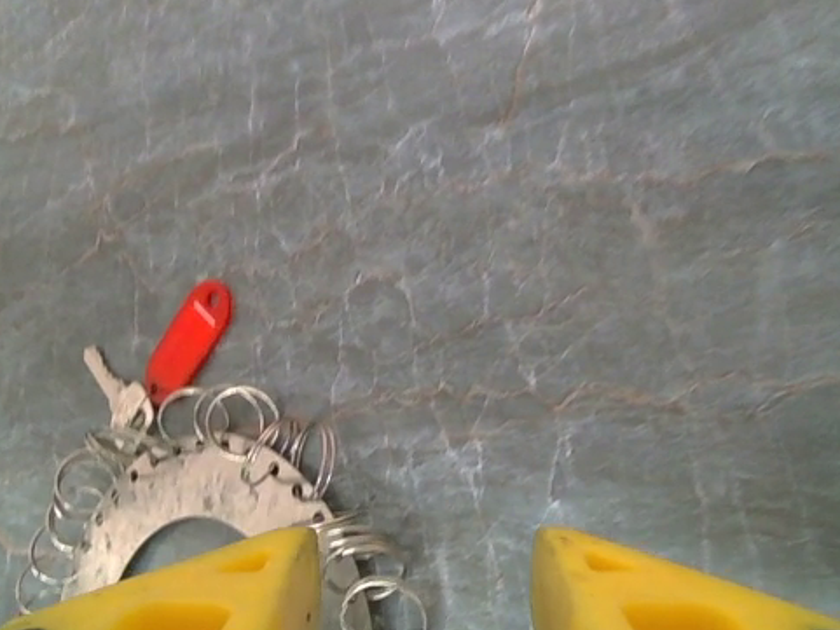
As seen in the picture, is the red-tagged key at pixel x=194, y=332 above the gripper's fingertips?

yes

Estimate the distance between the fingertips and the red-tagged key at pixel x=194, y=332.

0.167 meters

